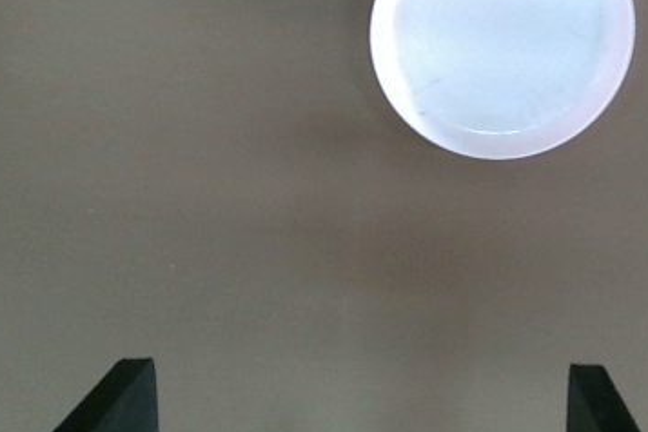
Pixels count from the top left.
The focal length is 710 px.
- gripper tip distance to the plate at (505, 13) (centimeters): 36.9
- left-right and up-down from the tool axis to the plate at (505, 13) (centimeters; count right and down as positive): 7.8, -9.9
